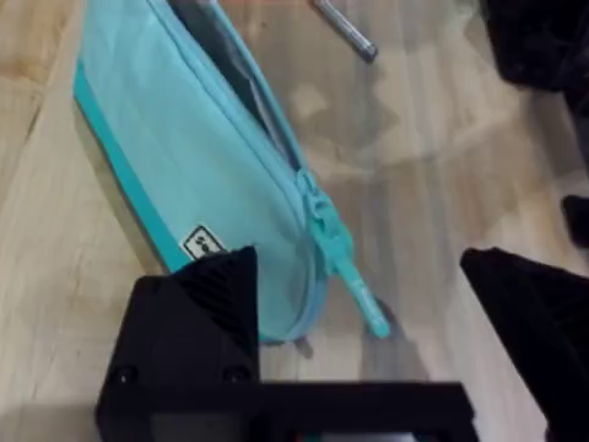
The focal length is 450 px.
does the spot at pixel (573, 95) exceed 900 millimeters in distance from the camera Answer: Nope
does the spot at pixel (329, 139) exceed 270 millimeters in distance from the camera Answer: Yep
does the spot at pixel (100, 254) exceed 600 millimeters in distance from the camera Answer: Nope
